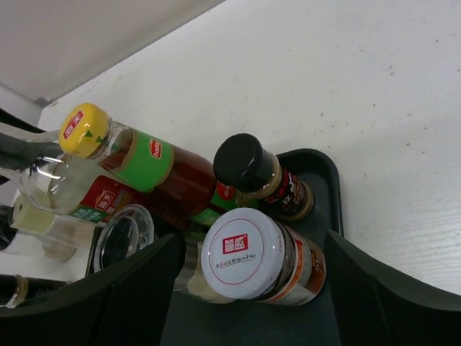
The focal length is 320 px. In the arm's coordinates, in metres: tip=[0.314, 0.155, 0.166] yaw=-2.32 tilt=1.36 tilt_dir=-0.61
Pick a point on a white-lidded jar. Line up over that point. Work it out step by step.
White-lidded jar: at (256, 259)
Where the gripper would land: (350, 285)
Gap right in the image: about -0.029 m
Gap up in the image: about 0.005 m
Image right, in the arm's axes = (cos(yaw), sin(yaw)) = (cos(-2.32), sin(-2.32)) = (-0.681, -0.732)
Image up, in the arm's axes = (-sin(yaw), cos(yaw)) = (0.732, -0.681)
Move = gap right * image right + gap up * image up = -0.029 * (-0.681, -0.732) + 0.005 * (0.732, -0.681) = (0.023, 0.018) m
Target = tip + move = (0.314, 0.155) + (0.023, 0.018) = (0.337, 0.173) m
Distance to move = sqrt(0.023^2 + 0.018^2) = 0.029 m
Lined up before the move (within 0.02 m)? 0.029 >= 0.02, so no
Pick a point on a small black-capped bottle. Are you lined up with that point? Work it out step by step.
Small black-capped bottle: at (244, 166)
Where the gripper would land: (350, 285)
Gap right in the image: about -0.031 m
Gap up in the image: about 0.068 m
Image right, in the arm's axes = (cos(yaw), sin(yaw)) = (cos(-2.32), sin(-2.32)) = (-0.681, -0.732)
Image up, in the arm's axes = (-sin(yaw), cos(yaw)) = (0.732, -0.681)
Move = gap right * image right + gap up * image up = -0.031 * (-0.681, -0.732) + 0.068 * (0.732, -0.681) = (0.071, -0.024) m
Target = tip + move = (0.314, 0.155) + (0.071, -0.024) = (0.385, 0.131) m
Distance to move = sqrt(0.071^2 + (-0.024)^2) = 0.075 m
Lined up (within 0.02 m)? 0.075 >= 0.02, so no
